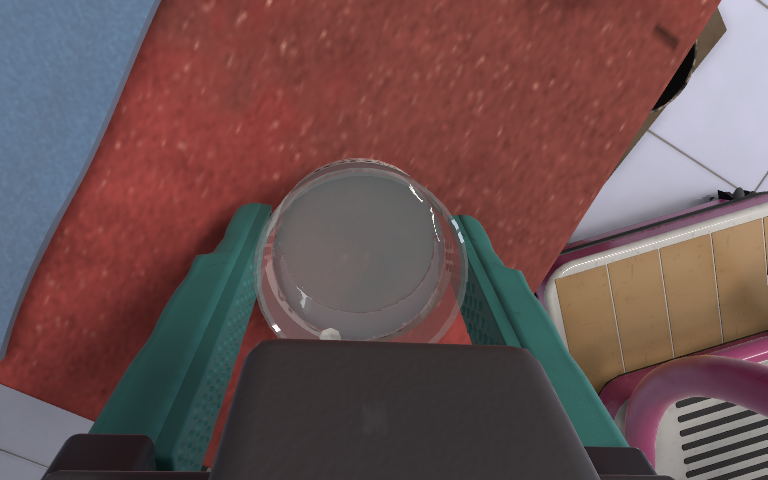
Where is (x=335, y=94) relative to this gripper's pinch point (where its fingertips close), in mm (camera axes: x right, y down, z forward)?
(-9, -49, 4)

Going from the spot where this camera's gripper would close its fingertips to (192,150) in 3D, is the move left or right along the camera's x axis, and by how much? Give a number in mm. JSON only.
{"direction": "left", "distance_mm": 61}

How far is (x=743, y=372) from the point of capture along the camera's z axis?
47.8 cm

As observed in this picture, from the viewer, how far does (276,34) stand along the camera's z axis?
0.545 feet

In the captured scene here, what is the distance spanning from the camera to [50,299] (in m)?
0.181

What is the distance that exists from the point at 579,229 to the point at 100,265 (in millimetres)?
955

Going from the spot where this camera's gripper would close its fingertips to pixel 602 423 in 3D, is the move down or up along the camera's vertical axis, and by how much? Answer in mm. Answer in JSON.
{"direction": "down", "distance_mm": 36}

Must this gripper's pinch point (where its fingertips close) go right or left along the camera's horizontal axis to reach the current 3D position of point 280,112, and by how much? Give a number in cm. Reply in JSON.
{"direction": "left", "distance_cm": 2.9}

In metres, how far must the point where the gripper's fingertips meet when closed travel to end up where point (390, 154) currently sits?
0.032

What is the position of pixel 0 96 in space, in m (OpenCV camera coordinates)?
(-0.128, -0.048, 0.160)

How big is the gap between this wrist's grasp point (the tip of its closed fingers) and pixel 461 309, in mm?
48

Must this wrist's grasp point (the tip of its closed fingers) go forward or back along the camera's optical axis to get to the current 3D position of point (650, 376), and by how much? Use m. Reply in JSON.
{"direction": "forward", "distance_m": 0.486}

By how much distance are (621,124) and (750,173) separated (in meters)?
1.050

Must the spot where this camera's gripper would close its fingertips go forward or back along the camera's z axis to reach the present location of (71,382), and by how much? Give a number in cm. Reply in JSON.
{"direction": "forward", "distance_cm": 2.0}

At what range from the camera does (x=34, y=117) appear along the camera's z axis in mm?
163

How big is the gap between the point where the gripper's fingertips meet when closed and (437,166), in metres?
0.040

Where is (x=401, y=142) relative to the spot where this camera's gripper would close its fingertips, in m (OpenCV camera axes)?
(0.015, -0.033, 0.010)

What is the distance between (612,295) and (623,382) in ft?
0.497

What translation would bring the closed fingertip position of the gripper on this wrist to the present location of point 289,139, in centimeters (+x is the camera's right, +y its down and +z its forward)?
(-2.6, -3.4, 0.6)

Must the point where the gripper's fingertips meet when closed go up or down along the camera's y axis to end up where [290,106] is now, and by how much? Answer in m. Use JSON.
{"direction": "up", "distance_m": 0.045}
